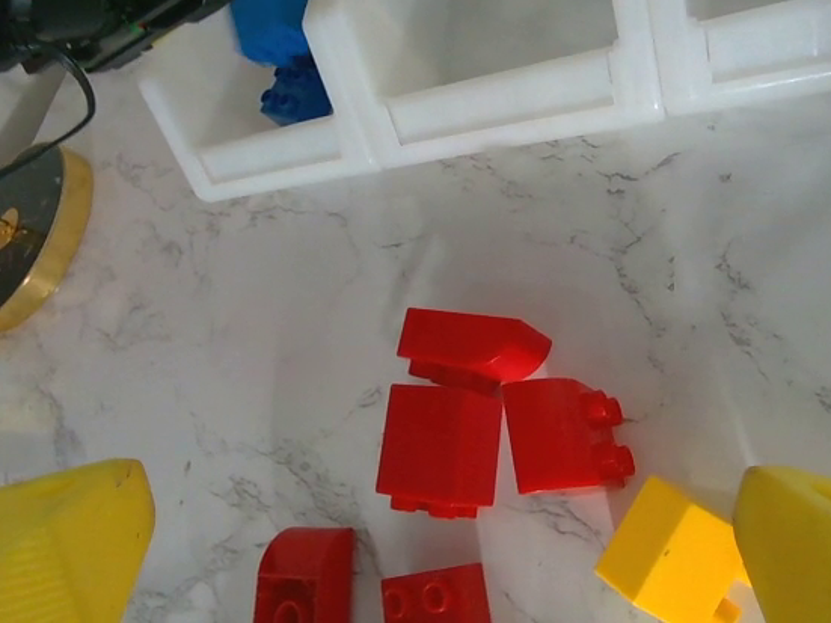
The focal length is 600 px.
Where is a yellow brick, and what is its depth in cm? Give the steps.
Location: (673, 561)
Endpoints: (620, 525), (727, 589)
Size in pixels = √((727 − 620)² + (589 − 525)²) = 125 px
Real size ≈ 3.3 cm
Depth = focal length × real size / size in pixels = 600 × 3.3 / 125 = 15.8 cm
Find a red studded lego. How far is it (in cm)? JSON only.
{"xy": [438, 596], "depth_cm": 19.4}
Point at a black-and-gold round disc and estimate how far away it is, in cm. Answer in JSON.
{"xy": [9, 269], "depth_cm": 43.2}
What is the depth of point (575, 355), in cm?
22.0
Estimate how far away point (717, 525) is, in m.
0.158
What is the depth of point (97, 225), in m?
0.429
